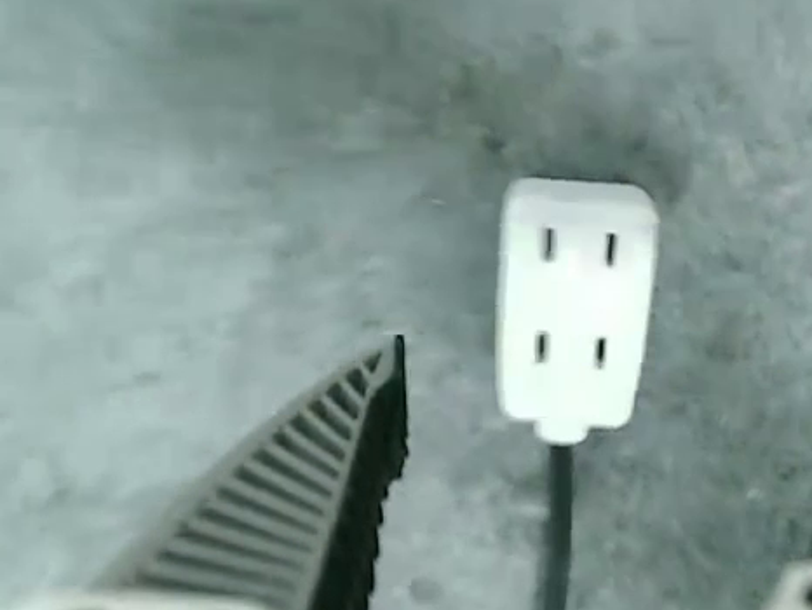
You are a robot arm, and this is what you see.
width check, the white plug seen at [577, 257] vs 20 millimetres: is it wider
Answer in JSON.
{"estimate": true}
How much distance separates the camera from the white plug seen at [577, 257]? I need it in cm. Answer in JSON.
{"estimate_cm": 16.3}
